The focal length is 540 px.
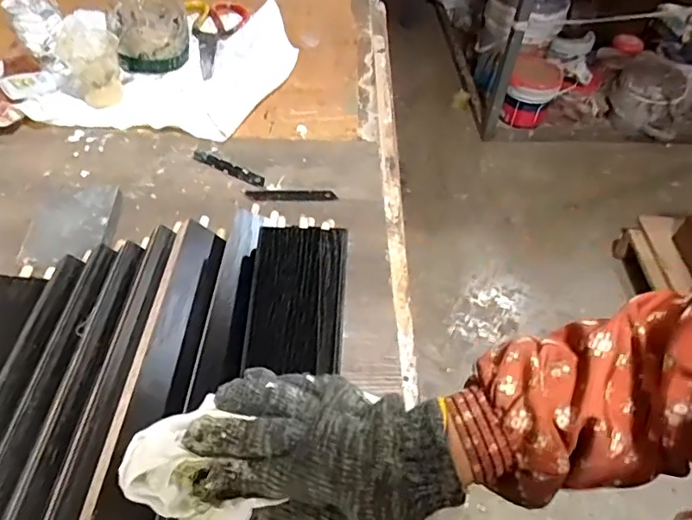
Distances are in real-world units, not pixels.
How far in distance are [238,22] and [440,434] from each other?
0.740m

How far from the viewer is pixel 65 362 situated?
0.393 meters

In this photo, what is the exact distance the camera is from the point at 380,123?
2.245 feet

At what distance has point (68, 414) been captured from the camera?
364 mm

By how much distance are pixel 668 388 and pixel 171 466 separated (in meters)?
0.278

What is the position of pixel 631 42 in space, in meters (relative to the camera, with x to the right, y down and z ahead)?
(1.098, -0.836, 2.092)

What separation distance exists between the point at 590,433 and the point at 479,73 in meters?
2.040

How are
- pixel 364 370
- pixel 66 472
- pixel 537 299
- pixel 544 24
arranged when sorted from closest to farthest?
pixel 66 472 → pixel 364 370 → pixel 537 299 → pixel 544 24

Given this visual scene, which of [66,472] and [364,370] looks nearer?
[66,472]

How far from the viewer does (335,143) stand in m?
0.651

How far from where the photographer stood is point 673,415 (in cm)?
28.7

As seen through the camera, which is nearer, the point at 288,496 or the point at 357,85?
the point at 288,496

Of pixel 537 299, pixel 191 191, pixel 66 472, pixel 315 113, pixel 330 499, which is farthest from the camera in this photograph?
pixel 537 299

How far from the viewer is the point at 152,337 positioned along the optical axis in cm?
40.8

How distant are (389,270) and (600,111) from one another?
1812mm

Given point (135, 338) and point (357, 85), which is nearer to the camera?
point (135, 338)

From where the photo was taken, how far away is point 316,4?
870mm

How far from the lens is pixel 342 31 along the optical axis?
0.819 m

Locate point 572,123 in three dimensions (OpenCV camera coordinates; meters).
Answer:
(0.838, -0.503, 2.009)

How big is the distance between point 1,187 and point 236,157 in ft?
0.793

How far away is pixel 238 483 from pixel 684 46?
222.4 cm

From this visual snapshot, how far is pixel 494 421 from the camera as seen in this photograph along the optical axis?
0.315 metres

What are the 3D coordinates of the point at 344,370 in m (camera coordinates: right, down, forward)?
(-0.001, 0.092, 0.451)
